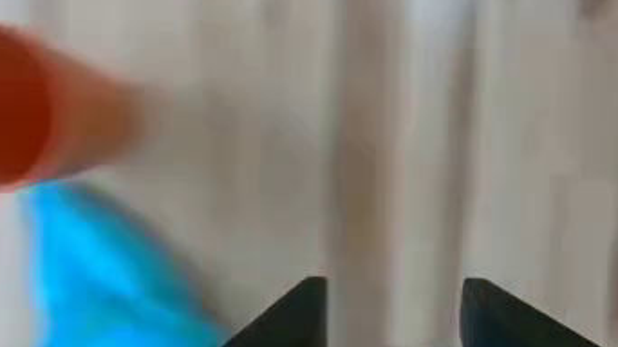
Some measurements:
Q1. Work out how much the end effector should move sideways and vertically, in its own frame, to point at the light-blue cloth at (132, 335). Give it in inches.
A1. Left 5.3 inches, then down 5.1 inches.

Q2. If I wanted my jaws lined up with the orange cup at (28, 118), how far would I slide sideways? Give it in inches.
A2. Left 7.8 inches.

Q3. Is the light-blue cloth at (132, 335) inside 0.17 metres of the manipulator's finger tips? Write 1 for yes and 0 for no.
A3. 0

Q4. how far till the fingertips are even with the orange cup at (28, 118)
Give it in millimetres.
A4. ~238 millimetres.

